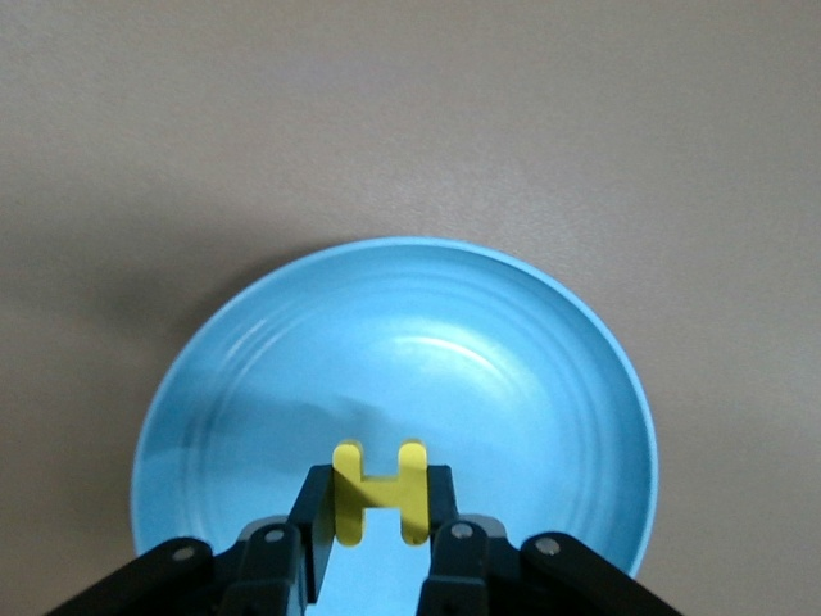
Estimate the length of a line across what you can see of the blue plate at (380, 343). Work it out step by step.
Actual span ≈ 17.9 cm
Edge pixels: (159, 389), (648, 411)
Span in pixels = √((648 - 159)² + (411 - 389)²) = 489 px
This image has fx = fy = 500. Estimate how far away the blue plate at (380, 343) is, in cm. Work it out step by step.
Depth = focal length · actual span / span in pixels = 500 · 17.9 / 489 = 18.3 cm
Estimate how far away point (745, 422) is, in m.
0.225
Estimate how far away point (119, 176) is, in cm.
18.1
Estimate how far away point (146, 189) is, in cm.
18.3
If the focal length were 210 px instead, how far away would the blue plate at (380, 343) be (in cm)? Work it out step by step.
Depth = focal length · actual span / span in pixels = 210 · 17.9 / 489 = 7.7 cm
